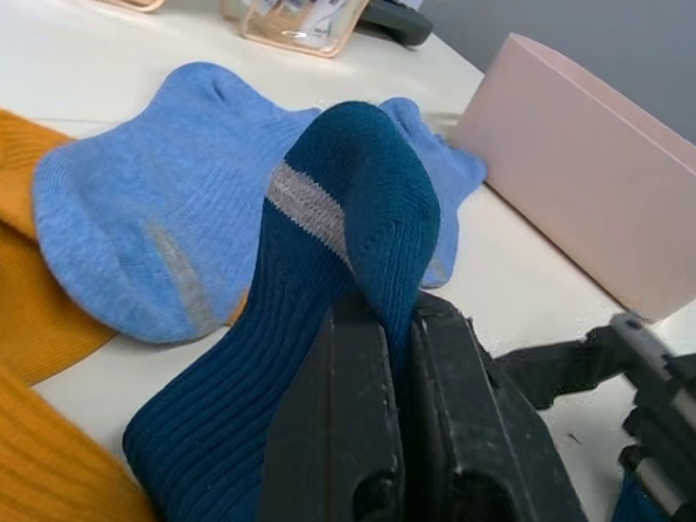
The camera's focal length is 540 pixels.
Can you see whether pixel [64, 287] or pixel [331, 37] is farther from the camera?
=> Pixel [331, 37].
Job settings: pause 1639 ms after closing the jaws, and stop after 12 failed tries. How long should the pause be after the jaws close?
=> 1639 ms
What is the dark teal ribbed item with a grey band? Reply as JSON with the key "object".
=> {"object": "sock"}
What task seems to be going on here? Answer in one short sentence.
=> A gripper is picking up a sock from a white table.
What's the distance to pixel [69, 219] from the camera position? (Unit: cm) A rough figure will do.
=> 16 cm.
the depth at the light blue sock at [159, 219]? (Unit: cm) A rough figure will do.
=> 19 cm.
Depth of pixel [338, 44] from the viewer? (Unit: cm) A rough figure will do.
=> 48 cm.
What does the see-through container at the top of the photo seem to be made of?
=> Clear plastic
